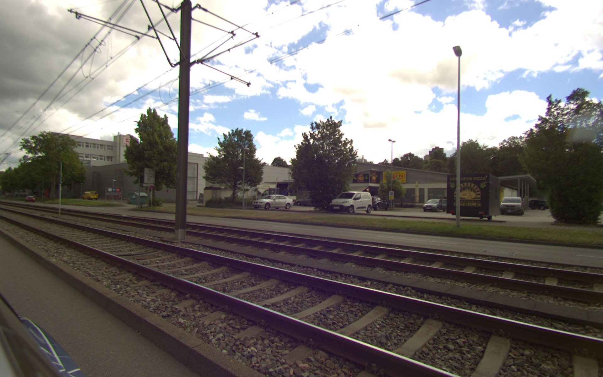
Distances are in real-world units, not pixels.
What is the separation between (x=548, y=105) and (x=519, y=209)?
55.8 ft

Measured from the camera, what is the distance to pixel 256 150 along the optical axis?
37.0m

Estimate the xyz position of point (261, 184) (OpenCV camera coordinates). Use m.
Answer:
(-4.86, -0.41, 43.17)

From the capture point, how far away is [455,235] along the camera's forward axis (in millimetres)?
13745

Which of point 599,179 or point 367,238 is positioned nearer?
point 367,238

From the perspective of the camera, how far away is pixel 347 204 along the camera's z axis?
24.3m

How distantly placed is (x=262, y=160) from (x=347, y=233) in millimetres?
23865

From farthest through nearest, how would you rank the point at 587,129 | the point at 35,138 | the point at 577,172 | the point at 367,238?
the point at 35,138
the point at 587,129
the point at 577,172
the point at 367,238

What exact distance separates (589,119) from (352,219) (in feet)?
43.4

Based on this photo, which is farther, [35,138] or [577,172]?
[35,138]

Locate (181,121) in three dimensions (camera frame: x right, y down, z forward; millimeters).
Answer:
(-3573, -1973, 9698)

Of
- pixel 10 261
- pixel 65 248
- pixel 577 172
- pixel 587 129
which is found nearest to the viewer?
pixel 10 261

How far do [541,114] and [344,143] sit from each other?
14.3 m

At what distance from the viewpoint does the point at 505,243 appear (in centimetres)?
1186

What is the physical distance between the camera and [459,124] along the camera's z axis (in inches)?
572

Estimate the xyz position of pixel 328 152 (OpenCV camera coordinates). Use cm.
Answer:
(249, -267, 2483)

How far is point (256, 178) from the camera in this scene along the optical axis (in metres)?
35.1

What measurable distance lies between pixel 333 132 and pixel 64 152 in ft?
224

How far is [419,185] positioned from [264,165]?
25784mm

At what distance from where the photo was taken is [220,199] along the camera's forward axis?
3958cm

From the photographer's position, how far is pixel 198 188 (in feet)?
212

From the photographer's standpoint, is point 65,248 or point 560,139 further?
point 560,139

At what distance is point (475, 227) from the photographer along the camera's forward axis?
47.8 feet
